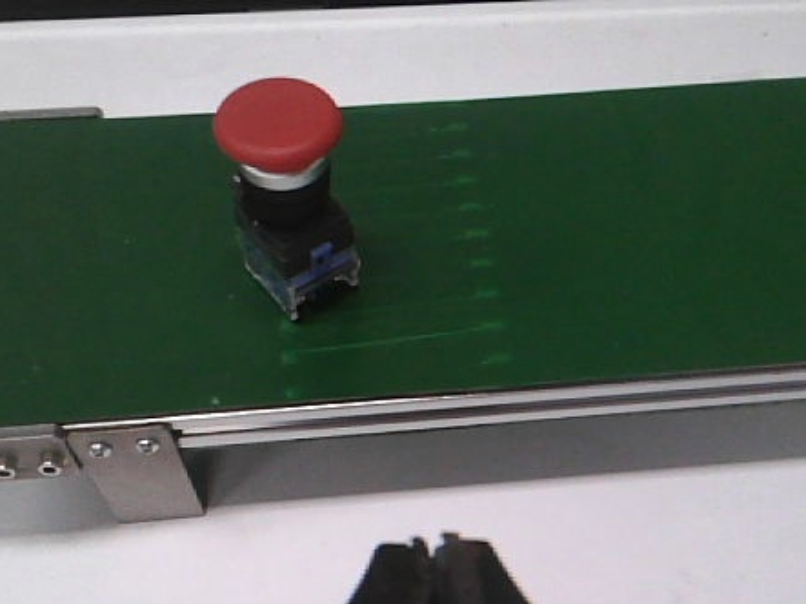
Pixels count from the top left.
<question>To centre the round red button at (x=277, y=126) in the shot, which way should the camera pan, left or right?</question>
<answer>Left.</answer>
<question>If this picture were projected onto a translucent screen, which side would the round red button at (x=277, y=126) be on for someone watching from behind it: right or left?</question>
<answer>Right.</answer>
